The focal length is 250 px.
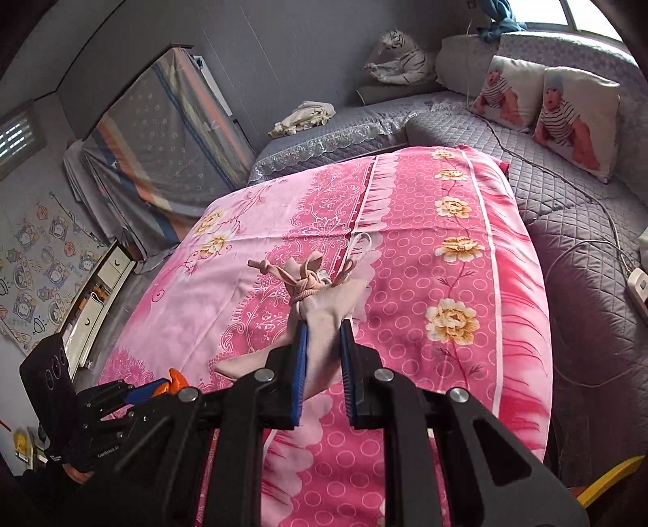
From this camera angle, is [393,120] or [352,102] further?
[352,102]

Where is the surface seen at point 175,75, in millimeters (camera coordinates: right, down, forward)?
(-1121, -1426, 1219)

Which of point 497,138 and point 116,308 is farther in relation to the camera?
point 116,308

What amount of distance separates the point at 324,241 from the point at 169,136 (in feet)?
6.649

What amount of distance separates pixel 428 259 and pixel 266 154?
1.437m

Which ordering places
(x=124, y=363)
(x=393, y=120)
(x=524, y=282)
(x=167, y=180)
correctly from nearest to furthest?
(x=524, y=282) < (x=124, y=363) < (x=393, y=120) < (x=167, y=180)

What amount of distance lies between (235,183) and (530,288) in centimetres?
207.0

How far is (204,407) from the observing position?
62mm

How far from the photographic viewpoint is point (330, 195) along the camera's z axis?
17.41 inches

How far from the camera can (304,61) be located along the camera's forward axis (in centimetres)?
163.8

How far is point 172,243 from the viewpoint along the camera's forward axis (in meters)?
2.301

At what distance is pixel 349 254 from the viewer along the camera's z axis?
318 mm

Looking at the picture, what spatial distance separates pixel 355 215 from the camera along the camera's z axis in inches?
14.56

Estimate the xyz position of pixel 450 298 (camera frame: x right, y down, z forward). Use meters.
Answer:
(0.119, 0.033, 0.212)

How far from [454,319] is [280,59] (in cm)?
237.0

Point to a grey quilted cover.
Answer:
[567,194]

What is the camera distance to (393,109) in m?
1.322

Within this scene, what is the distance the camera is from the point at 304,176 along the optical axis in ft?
1.769
